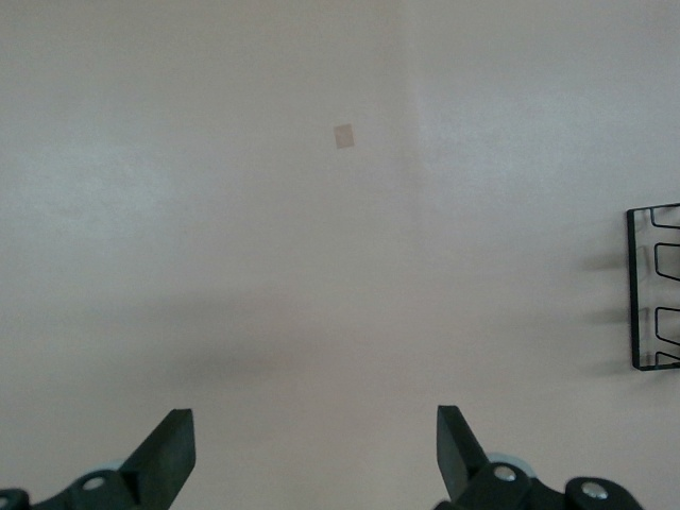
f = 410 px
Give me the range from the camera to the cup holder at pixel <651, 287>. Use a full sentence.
The cup holder at pixel <651, 287> appears at a camera distance of 56.2 cm.
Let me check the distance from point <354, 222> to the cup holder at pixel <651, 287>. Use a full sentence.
From point <354, 222> to the cup holder at pixel <651, 287> it is 41.9 cm.
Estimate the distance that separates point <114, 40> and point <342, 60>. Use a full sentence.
Point <114, 40> and point <342, 60> sit about 30.2 cm from each other.
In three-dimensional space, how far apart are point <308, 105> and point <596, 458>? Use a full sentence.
The 3D distance between point <308, 105> and point <596, 458> comes to 64.3 cm.
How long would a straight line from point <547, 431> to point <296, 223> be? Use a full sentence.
The direct distance between point <547, 431> and point <296, 223> works out to 46.5 cm.
